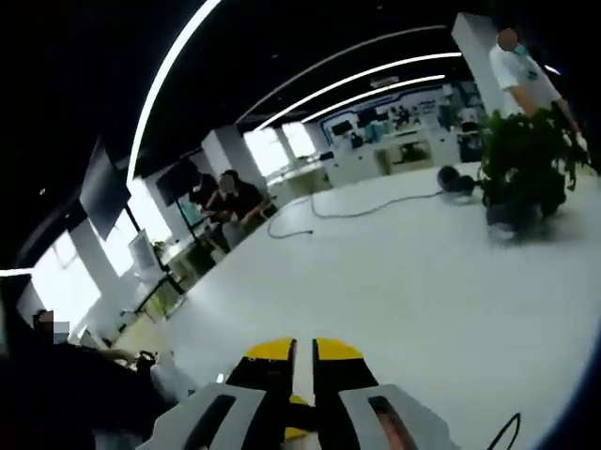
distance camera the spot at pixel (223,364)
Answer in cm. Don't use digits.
thirty-five centimetres
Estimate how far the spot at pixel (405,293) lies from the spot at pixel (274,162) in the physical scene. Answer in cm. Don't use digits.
five hundred two centimetres
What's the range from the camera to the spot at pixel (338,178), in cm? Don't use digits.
two hundred seventy-three centimetres
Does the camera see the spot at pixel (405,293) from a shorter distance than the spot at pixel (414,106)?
yes
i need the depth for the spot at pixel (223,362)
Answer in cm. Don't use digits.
thirty-five centimetres
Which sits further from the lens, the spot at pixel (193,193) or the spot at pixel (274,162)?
the spot at pixel (274,162)
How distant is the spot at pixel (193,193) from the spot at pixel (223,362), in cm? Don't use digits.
two hundred fifty-nine centimetres
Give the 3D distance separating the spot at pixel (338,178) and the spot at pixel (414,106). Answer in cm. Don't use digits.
three hundred twenty-two centimetres
